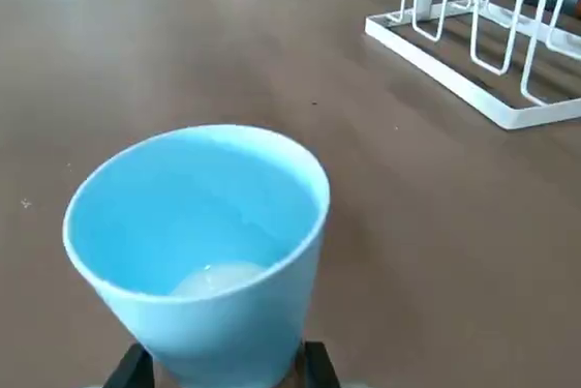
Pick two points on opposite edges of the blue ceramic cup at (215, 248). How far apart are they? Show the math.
Actual span ~ 7.1 cm
Opposite edges: (129, 329), (315, 157)
Span in pixels = sqrt((315 - 129)**2 + (329 - 157)**2) = 253 px
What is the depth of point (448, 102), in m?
0.309
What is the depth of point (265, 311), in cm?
10.4
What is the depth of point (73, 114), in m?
0.351
